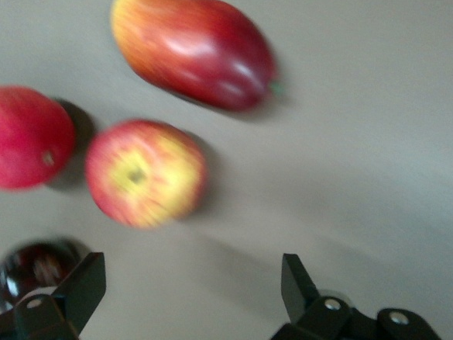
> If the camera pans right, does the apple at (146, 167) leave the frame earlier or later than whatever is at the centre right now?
Earlier.
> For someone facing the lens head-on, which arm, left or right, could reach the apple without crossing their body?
Right.
